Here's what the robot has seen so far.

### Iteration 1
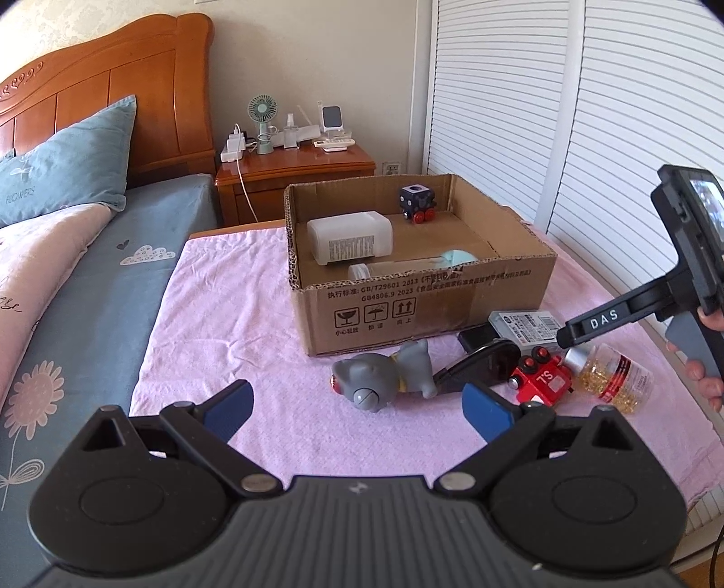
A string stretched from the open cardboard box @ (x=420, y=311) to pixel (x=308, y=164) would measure 780 millimeters.
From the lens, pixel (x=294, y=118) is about 1133 millimeters away.
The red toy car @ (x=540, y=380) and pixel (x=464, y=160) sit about 1014 millimeters from each other.
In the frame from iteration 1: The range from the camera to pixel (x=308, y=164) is 917 millimeters.
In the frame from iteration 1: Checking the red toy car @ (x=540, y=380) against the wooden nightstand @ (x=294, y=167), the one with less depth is the red toy car.

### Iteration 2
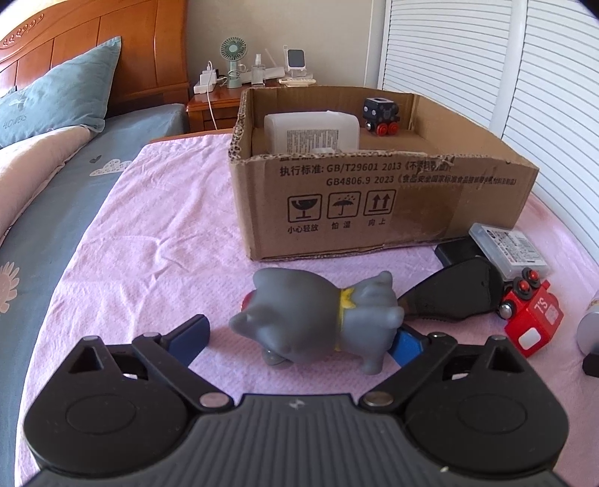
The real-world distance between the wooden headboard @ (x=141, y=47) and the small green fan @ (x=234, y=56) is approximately 364 millimeters.
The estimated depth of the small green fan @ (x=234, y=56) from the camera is 824 millimeters.
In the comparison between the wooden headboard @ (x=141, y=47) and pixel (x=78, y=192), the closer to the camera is pixel (x=78, y=192).
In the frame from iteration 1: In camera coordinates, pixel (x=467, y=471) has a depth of 62 millimeters.
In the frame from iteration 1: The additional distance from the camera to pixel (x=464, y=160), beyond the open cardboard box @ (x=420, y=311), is 768 millimeters.

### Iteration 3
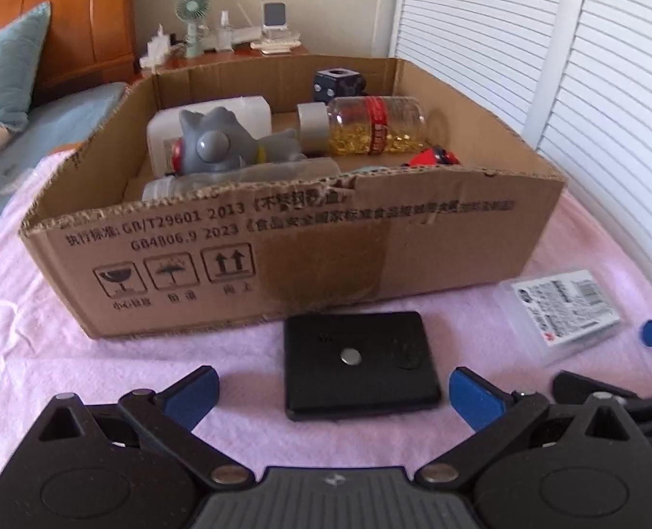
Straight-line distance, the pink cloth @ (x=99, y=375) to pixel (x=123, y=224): 84 millimeters.
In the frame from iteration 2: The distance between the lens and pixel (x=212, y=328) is 153 millimeters.

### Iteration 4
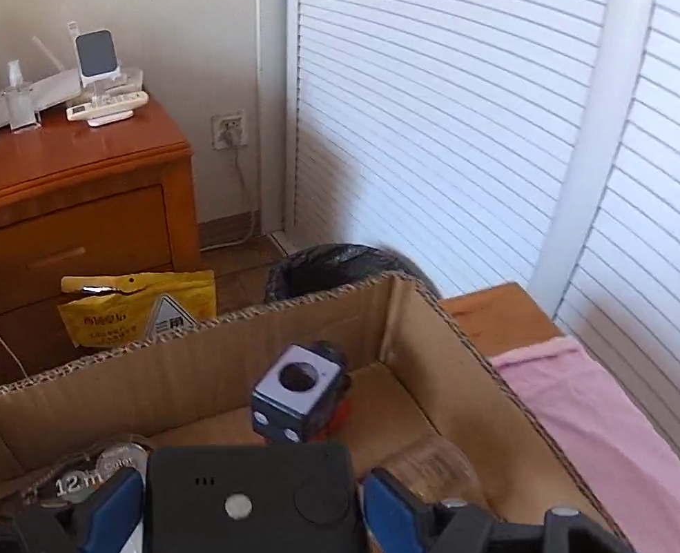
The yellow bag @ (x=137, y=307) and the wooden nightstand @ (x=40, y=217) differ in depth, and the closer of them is the wooden nightstand.
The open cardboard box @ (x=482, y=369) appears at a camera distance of 212 millimeters.
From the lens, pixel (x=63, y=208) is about 644 millimeters away.
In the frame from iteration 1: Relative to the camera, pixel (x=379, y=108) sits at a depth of 1198 millimeters.
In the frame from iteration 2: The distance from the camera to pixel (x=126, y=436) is 40 millimeters.
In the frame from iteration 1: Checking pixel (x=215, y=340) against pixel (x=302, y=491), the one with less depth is pixel (x=302, y=491).
